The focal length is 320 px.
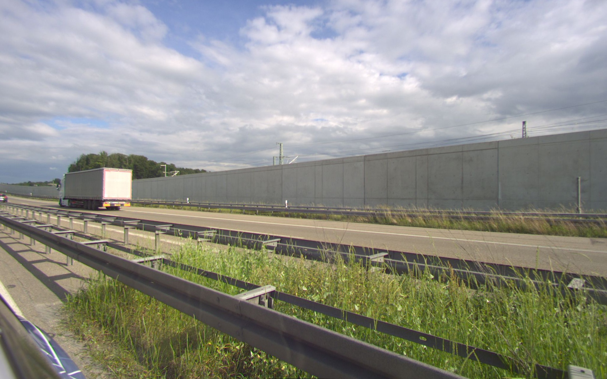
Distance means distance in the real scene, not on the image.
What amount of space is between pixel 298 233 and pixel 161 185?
43.5 m

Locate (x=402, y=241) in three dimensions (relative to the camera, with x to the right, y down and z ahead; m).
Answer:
(3.59, 1.78, 10.88)

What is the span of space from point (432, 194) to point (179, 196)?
36681 mm

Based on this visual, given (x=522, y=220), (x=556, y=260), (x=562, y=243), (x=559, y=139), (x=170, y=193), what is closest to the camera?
(x=556, y=260)

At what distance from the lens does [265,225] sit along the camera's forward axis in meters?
17.1

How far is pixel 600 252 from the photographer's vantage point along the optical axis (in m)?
8.84

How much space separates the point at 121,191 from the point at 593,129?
34734mm

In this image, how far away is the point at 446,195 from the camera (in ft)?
75.1

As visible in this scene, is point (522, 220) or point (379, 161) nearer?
point (522, 220)

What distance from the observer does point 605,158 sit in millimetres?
17455

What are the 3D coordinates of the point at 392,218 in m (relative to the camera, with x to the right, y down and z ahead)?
(5.77, 1.77, 19.40)

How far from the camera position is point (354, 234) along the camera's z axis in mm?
13188

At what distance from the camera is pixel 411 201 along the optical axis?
969 inches

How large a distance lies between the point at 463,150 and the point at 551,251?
48.8 feet

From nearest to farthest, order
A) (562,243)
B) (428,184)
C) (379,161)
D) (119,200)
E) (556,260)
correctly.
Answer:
(556,260) → (562,243) → (428,184) → (379,161) → (119,200)

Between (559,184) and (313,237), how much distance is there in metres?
16.5

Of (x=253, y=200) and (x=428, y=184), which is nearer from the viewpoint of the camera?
(x=428, y=184)

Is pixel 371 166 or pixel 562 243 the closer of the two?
pixel 562 243

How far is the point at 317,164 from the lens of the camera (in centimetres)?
3073

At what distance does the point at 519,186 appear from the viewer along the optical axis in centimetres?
2005

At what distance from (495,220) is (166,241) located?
49.7 feet

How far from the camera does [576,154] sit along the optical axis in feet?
60.0

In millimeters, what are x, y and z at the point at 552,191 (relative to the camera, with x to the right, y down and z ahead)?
(15252, 170, 18931)
